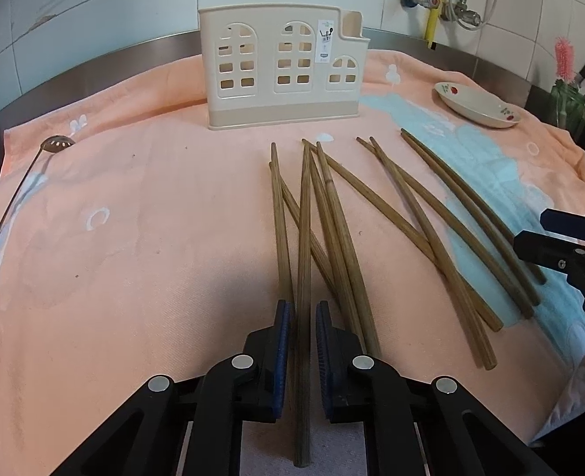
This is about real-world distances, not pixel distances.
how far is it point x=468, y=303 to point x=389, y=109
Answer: 321 millimeters
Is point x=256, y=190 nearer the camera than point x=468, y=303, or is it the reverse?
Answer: Pretty sure it's point x=468, y=303.
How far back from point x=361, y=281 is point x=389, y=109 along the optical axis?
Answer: About 207 millimeters further away.
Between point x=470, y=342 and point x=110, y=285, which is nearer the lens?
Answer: I'd say point x=470, y=342.
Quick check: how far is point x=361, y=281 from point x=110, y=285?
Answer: Just about 154 millimeters.
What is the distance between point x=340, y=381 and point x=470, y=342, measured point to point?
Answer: Straight line: 102 millimeters.
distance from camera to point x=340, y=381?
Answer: 69 millimeters from the camera.
